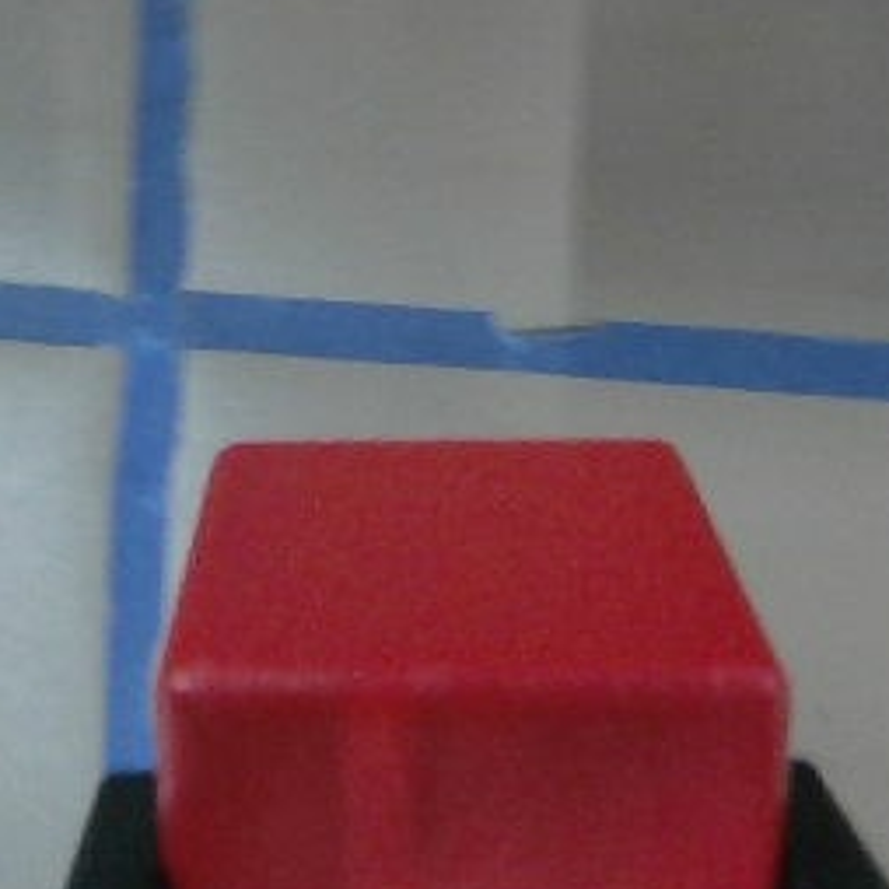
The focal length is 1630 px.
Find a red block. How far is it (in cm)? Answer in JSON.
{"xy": [477, 684], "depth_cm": 12.8}
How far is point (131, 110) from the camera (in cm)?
25.4
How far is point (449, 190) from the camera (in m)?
0.25
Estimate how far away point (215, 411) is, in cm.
26.6
